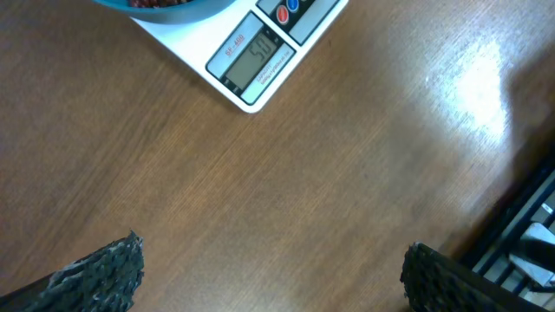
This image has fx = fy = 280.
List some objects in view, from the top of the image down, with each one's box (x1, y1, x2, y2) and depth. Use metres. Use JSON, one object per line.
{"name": "white digital kitchen scale", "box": [135, 0, 348, 113], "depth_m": 0.256}
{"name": "black slatted rack", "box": [460, 153, 555, 296], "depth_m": 0.276}

